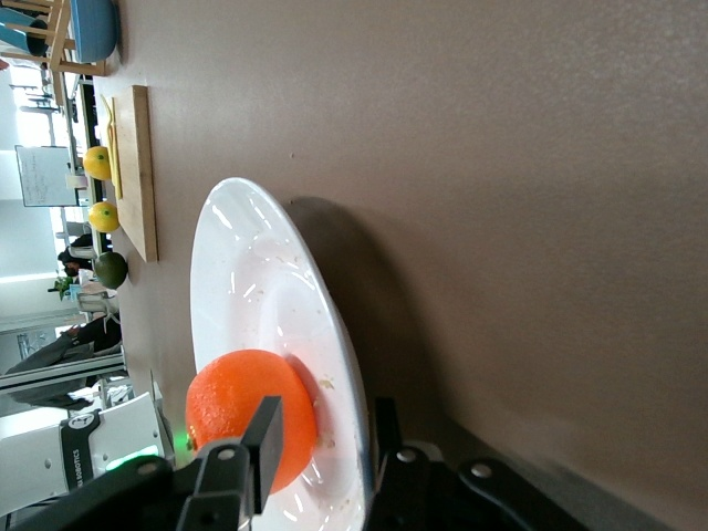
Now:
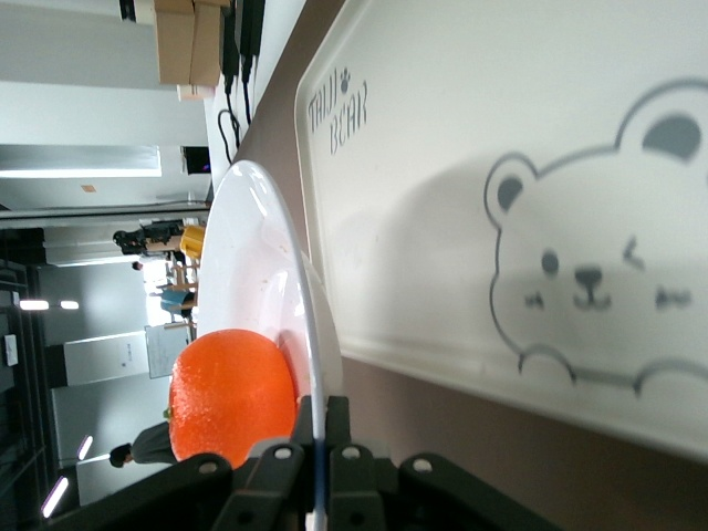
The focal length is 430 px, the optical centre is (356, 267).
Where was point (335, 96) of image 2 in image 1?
out of view
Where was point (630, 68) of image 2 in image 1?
out of view
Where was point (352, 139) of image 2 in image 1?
out of view
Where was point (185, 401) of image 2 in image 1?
moved
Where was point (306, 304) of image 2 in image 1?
moved
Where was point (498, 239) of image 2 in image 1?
out of view
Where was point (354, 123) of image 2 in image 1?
out of view
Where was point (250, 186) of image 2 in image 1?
moved
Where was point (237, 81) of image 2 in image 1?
out of view
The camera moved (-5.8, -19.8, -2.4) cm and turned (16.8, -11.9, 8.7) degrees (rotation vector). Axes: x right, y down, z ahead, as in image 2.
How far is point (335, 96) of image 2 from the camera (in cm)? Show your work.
Same point in image 1: out of view, so can't triangulate
Depth ≈ 37.1 cm
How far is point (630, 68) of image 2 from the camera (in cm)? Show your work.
Same point in image 1: out of view, so can't triangulate
Depth ≈ 14.3 cm
